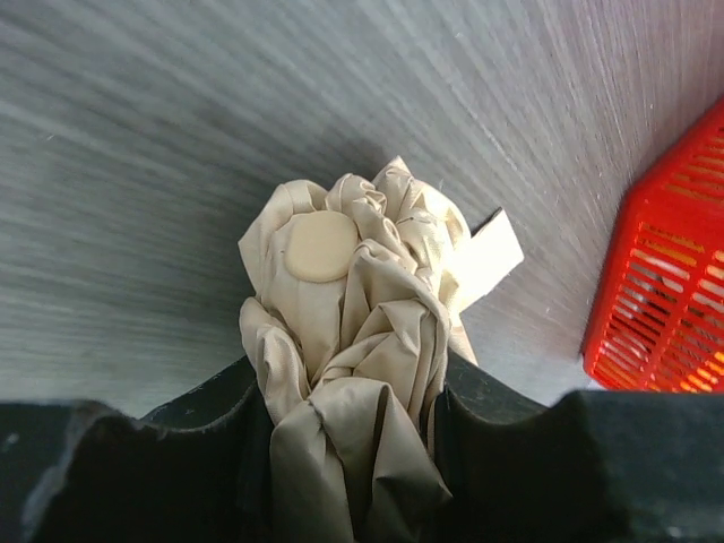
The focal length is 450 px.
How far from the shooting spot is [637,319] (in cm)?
38.2

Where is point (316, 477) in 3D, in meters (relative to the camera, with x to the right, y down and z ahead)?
(-0.008, 0.035, 0.076)

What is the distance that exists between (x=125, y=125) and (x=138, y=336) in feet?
0.18

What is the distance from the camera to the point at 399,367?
86mm

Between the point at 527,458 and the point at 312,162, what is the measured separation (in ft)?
0.33

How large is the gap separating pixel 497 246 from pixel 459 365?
0.14 m

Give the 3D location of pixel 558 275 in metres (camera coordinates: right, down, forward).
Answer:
(0.139, 0.001, 0.315)

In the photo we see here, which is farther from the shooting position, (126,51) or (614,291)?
(614,291)

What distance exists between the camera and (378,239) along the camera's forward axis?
0.313ft

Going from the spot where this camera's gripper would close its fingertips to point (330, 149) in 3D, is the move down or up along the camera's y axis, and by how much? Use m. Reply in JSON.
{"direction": "up", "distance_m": 0.054}

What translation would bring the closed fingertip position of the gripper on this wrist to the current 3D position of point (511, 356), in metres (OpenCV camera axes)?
(0.114, 0.044, 0.181)

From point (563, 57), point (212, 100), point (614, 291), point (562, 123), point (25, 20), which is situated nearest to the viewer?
point (25, 20)

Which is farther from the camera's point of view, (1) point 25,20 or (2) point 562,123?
(2) point 562,123

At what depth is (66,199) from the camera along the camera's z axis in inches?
3.56

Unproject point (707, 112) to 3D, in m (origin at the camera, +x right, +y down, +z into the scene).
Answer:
(0.286, -0.134, 0.364)

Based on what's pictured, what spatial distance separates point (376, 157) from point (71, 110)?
8.4 cm

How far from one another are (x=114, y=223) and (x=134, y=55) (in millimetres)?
36

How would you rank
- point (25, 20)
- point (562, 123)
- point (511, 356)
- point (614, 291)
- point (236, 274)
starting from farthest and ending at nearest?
1. point (614, 291)
2. point (511, 356)
3. point (562, 123)
4. point (236, 274)
5. point (25, 20)

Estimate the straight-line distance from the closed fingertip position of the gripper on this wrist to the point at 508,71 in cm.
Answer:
11.3

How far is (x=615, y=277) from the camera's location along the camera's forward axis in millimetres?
367

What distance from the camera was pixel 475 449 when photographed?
0.188 feet

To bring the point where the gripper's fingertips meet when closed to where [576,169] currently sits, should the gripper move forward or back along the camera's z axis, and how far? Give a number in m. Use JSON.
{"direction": "forward", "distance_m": 0.101}

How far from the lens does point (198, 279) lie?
121 mm

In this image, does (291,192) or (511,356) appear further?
(511,356)

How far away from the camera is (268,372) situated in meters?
0.09

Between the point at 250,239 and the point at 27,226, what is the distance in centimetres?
4.4

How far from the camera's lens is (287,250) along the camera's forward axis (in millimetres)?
94
